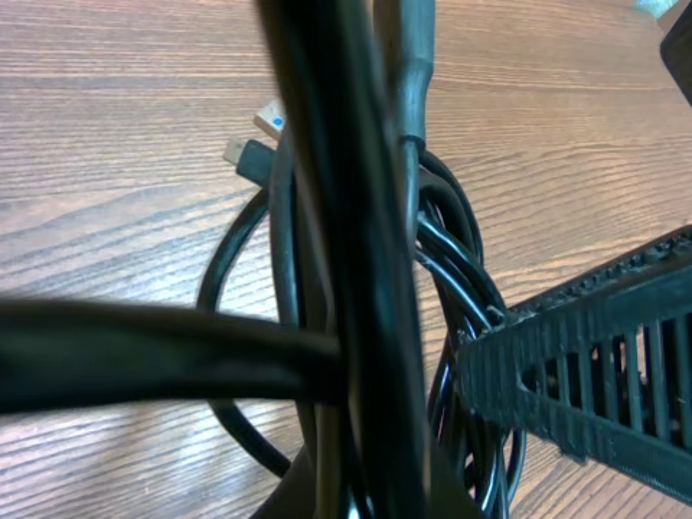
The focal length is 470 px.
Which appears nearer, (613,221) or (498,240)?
(498,240)

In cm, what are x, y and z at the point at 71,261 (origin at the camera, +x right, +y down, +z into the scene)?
(-16.3, 0.1, 29.2)

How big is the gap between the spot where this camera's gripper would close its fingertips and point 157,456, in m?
0.220

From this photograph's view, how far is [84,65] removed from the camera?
34.4 centimetres

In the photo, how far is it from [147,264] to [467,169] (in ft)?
0.979

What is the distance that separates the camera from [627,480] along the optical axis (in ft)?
1.247

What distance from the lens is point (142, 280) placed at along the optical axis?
30.2cm

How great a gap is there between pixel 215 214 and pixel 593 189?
16.52 inches

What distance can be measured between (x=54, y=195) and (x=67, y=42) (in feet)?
0.404

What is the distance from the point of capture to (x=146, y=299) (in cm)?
29.9

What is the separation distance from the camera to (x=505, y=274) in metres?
0.417

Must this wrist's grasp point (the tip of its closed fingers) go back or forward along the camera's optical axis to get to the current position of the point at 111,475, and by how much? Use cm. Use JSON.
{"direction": "forward", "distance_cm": 16.3}

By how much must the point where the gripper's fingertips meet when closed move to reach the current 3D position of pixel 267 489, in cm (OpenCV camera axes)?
(-5.3, 10.3, 18.8)

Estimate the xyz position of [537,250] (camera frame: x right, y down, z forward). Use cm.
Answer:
(18.7, -0.9, 44.5)

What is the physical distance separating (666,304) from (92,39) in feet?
1.317

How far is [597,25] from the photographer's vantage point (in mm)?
677

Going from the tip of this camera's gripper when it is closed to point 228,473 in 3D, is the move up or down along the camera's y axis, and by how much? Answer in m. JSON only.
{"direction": "down", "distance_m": 0.091}

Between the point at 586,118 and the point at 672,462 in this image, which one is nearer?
the point at 672,462

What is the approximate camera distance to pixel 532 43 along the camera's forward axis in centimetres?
58.6

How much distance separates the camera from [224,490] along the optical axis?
0.274m

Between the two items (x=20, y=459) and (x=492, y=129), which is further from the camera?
(x=492, y=129)

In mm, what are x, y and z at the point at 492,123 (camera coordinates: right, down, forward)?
(158, -147, 492)

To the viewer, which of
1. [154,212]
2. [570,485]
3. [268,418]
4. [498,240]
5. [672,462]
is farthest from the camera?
[498,240]

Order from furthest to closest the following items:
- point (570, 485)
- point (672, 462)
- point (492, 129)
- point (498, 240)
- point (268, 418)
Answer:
point (492, 129)
point (498, 240)
point (570, 485)
point (268, 418)
point (672, 462)

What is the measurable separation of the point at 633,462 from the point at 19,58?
40.5 cm

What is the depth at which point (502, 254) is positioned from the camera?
425mm

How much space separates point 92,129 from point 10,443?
198mm
